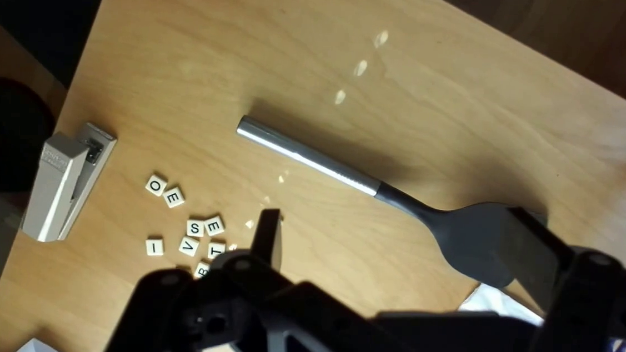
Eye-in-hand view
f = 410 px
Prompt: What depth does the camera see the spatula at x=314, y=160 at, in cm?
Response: I'd say 41.1 centimeters.

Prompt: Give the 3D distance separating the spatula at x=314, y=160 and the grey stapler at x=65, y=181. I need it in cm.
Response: Roughly 25.3 centimeters.

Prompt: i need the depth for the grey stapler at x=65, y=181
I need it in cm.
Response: It's about 41.6 centimeters away.

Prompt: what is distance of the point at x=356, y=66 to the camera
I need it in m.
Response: Roughly 0.407 meters from the viewpoint.

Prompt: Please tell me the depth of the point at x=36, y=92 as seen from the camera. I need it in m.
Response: Roughly 1.287 meters from the viewpoint.

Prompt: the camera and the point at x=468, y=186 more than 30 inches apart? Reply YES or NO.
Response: NO

